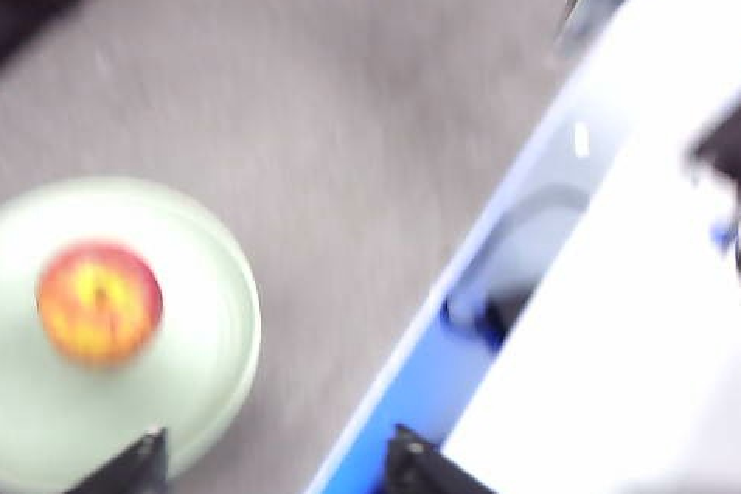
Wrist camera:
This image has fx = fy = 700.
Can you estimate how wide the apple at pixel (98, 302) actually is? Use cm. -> It measures about 6.6 cm.
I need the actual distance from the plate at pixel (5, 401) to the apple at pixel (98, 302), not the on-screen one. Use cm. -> I'd say 9.7 cm.
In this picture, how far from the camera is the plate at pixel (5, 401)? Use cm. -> It's about 42.3 cm away.
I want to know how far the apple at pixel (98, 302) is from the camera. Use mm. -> Around 383 mm.
